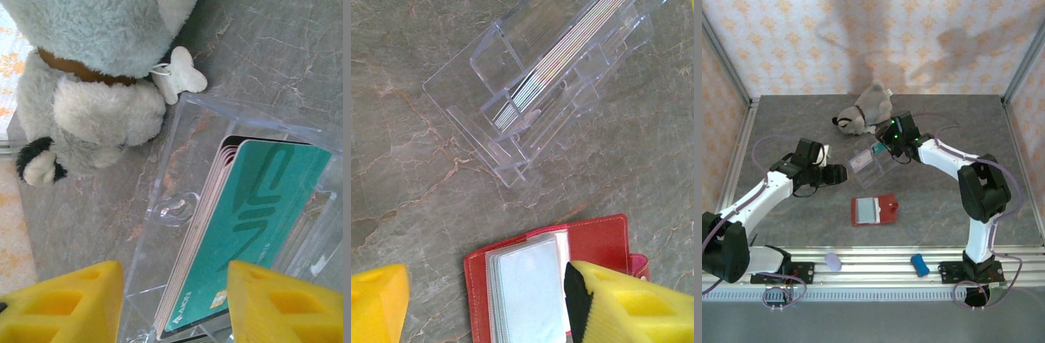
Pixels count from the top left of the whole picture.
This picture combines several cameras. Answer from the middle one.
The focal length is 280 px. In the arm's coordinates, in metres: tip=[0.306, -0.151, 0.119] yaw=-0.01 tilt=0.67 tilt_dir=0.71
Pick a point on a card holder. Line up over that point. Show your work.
Card holder: at (601, 244)
Where the gripper would land: (405, 221)
Gap right in the picture ≈ 0.170 m
Gap up in the picture ≈ -0.036 m
Picture right, in the arm's axes = (cos(yaw), sin(yaw)) = (cos(-0.01), sin(-0.01)) = (1.000, -0.010)
Picture up, in the arm's axes = (-sin(yaw), cos(yaw)) = (0.010, 1.000)
Move = gap right · picture right + gap up · picture up = 0.170 · (1.000, -0.010) + (-0.036) · (0.010, 1.000) = (0.170, -0.038) m
Goal = tip + move = (0.306, -0.151) + (0.170, -0.038) = (0.476, -0.189) m
Length of the move = √(0.170² + (-0.038)²) = 0.174 m
Lined up to begin with (within 0.02 m)? 0.174 ≥ 0.02, so no
